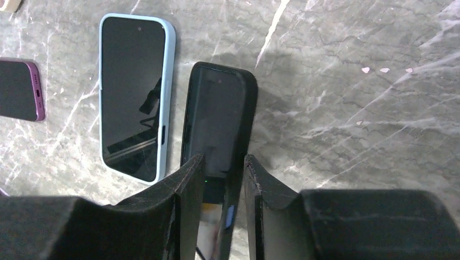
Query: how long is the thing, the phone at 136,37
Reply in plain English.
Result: 14.9 centimeters or so.
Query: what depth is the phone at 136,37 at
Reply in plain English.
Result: 19.8 centimeters, roughly.
